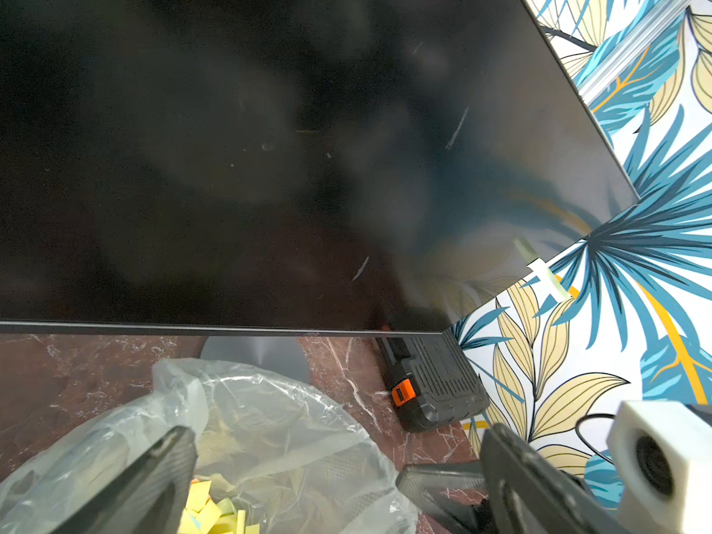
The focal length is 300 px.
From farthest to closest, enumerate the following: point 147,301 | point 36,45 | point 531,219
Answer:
point 531,219
point 147,301
point 36,45

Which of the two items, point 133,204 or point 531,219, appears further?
point 531,219

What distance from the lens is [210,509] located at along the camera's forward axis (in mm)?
315

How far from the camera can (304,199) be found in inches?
8.84

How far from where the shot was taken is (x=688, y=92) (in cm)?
61.0

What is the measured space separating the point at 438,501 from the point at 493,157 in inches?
9.45

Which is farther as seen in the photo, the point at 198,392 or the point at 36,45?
the point at 198,392

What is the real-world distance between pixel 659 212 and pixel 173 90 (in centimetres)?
81.6

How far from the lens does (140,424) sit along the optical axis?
0.528ft

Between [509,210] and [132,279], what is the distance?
0.364 meters

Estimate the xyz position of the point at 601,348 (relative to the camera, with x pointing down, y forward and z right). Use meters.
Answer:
(0.154, 0.645, 0.496)

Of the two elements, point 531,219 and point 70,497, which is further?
point 531,219

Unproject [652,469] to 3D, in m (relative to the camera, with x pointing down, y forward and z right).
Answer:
(0.077, 0.130, 0.120)

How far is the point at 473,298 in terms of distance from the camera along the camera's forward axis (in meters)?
0.516

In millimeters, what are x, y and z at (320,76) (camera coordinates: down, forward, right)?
(-97, 162, -20)

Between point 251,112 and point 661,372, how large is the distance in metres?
0.779

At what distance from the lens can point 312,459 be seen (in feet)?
0.826

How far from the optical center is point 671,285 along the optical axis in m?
0.585

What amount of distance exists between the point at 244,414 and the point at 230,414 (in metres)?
0.011

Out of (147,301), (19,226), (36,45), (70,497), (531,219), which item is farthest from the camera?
(531,219)

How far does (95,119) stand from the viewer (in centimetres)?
13.9

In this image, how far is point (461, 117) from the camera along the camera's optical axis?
0.217 metres

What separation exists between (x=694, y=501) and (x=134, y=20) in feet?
0.894
